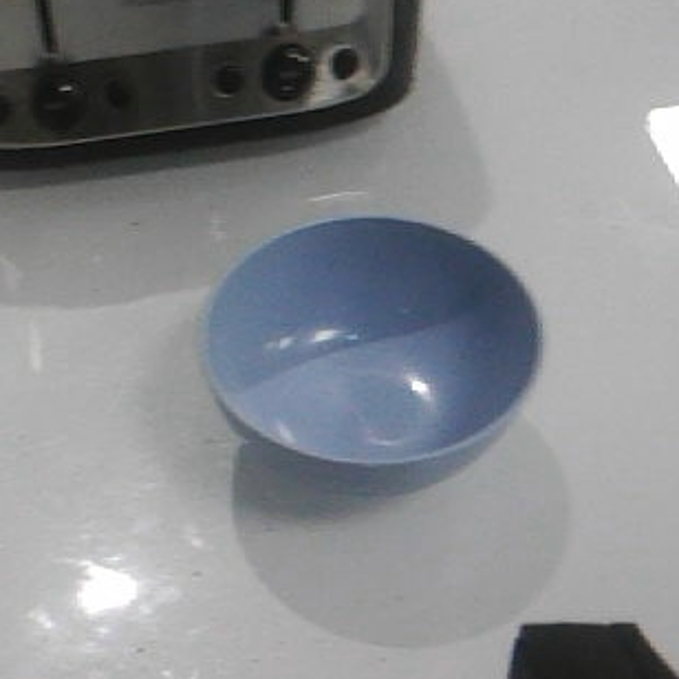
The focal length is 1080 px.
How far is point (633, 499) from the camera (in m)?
0.434
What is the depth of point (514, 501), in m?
0.437
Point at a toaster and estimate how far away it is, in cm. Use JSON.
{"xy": [42, 58], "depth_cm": 52.8}
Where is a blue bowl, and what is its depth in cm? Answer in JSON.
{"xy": [371, 340], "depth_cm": 48.1}
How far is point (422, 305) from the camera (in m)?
0.474
